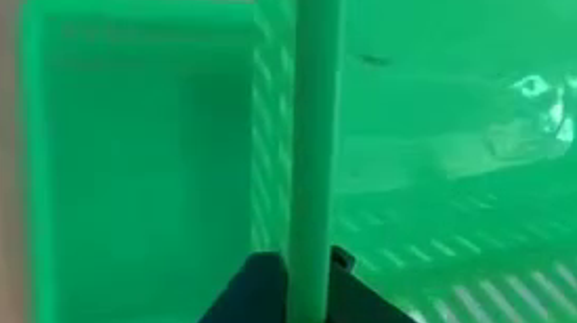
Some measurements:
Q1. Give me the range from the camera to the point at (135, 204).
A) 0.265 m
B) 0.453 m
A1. A) 0.265 m

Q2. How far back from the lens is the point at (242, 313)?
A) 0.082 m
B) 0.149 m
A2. A) 0.082 m

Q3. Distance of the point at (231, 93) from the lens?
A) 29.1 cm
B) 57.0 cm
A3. A) 29.1 cm

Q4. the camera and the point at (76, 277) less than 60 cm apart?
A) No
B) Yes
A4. B) Yes

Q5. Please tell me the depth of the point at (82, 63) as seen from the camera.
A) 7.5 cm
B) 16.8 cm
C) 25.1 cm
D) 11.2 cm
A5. C) 25.1 cm

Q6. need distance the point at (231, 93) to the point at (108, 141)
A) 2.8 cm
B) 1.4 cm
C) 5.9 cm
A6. C) 5.9 cm

